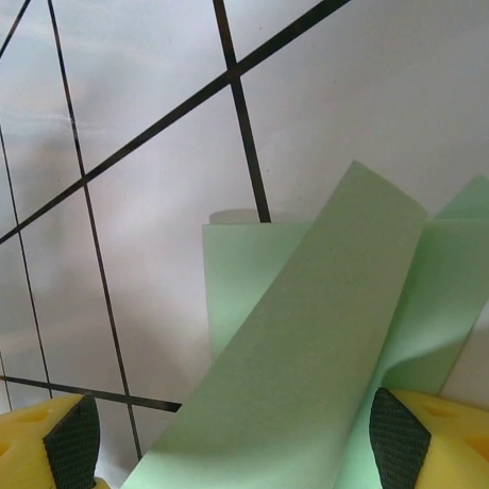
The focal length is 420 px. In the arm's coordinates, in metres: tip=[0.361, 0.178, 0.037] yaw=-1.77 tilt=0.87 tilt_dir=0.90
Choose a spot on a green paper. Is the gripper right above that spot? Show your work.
Green paper: at (255, 440)
Spot straight below the gripper: (235, 414)
Gap right in the image: about 0.004 m
Gap up in the image: about -0.005 m
Image right, in the arm's axes = (cos(yaw), sin(yaw)) = (cos(-1.77), sin(-1.77)) = (-0.198, -0.980)
Image up, in the arm's axes = (-sin(yaw), cos(yaw)) = (0.980, -0.198)
Move = gap right * image right + gap up * image up = 0.004 * (-0.198, -0.980) + (-0.005) * (0.980, -0.198) = (-0.006, -0.003) m
Target = tip + move = (0.361, 0.178) + (-0.006, -0.003) = (0.355, 0.175) m
Length of the move = sqrt((-0.006)^2 + (-0.003)^2) = 0.007 m
Lined up (within 0.02 m)? 0.007 < 0.02, so yes
